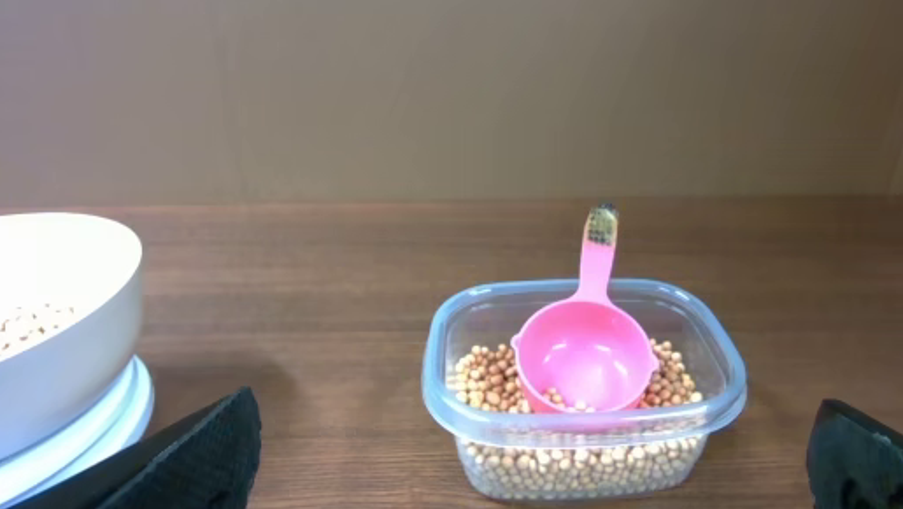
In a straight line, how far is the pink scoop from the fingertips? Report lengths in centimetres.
24.3

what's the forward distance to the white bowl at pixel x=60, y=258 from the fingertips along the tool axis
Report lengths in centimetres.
22.8

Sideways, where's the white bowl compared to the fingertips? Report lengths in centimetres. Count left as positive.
+29.2

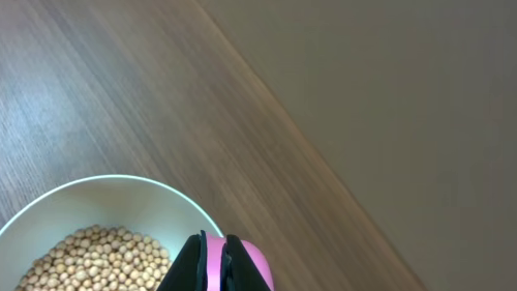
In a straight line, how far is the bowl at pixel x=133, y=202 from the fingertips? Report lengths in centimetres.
18.6

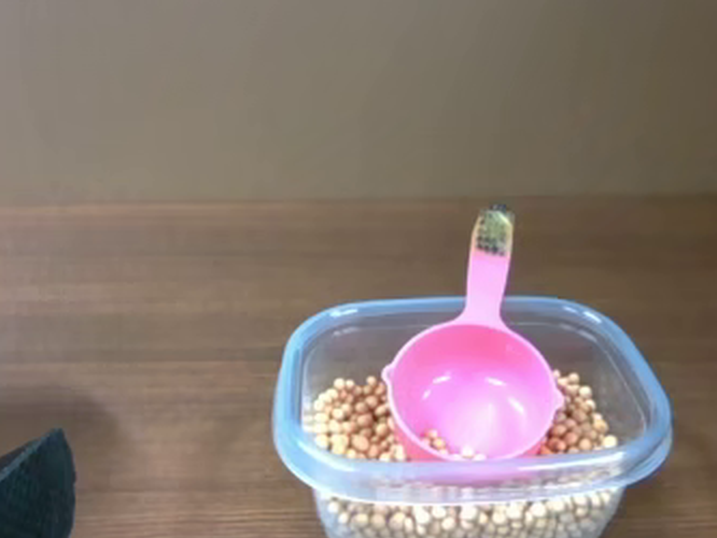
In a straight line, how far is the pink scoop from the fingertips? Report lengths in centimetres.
24.3

